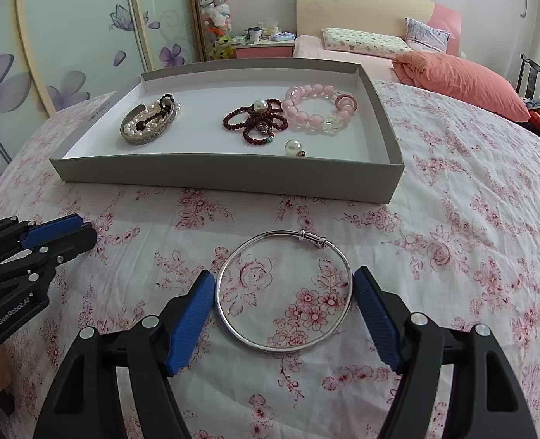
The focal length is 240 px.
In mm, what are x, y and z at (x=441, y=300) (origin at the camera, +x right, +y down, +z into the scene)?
(97, 48, 105)

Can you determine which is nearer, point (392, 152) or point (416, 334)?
point (416, 334)

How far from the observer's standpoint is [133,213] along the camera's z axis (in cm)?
16.0

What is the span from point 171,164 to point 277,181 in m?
0.072

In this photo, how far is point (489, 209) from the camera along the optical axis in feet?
0.450

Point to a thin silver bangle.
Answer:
(283, 291)

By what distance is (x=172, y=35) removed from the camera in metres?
1.287

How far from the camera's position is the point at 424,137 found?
0.195 metres

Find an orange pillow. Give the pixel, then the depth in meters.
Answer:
(460, 83), 0.654 meters

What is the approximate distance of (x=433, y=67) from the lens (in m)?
0.686

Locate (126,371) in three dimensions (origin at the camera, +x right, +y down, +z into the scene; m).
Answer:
(-0.081, 0.084, 0.095)

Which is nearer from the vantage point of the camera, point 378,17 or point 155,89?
point 155,89

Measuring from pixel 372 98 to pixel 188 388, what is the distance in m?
0.262

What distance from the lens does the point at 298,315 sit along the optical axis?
113mm

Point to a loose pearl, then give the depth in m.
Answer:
(293, 147), 0.172 m

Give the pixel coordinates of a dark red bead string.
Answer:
[256, 122]

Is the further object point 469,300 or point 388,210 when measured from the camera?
point 388,210

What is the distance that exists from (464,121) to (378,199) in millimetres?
235

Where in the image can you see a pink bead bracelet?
(320, 109)

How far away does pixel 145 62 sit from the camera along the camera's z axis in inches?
44.70

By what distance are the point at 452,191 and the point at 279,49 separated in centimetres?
180.6

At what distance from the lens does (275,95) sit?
0.247 metres

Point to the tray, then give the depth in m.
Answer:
(227, 177), 0.150 m
